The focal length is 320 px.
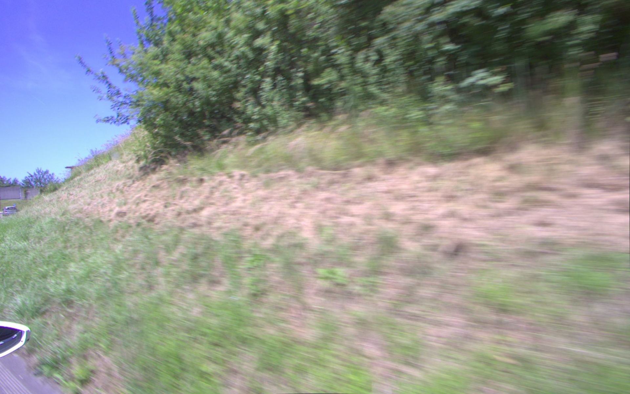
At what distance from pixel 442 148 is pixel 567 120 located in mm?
1126

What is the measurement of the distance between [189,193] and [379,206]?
3559mm

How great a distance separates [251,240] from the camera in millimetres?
3519

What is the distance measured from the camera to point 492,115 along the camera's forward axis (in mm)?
3413

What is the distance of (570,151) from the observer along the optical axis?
2933mm

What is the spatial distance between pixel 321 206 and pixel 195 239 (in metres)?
1.65

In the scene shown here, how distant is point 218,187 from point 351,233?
2858 millimetres

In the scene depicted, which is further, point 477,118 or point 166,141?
point 166,141

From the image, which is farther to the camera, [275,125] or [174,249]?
[275,125]

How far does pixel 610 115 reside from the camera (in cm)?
309

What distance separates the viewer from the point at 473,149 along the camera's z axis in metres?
3.33

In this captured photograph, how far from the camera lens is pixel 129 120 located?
7104 mm

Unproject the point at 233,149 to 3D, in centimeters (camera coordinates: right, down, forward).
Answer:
(-140, -88, 549)

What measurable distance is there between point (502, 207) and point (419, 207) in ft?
2.19

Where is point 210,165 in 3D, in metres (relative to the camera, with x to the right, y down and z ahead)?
(-1.86, -0.64, 5.70)

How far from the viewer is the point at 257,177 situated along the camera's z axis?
489 cm

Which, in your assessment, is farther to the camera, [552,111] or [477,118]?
[477,118]

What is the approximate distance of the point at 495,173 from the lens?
3023 mm

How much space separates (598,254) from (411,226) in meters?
1.25

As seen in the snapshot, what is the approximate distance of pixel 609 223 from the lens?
2.24 m

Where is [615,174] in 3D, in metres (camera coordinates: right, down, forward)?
(2.42, -0.22, 2.60)

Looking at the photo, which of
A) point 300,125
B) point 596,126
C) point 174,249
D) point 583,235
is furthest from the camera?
point 300,125

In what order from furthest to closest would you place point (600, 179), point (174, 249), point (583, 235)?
1. point (174, 249)
2. point (600, 179)
3. point (583, 235)
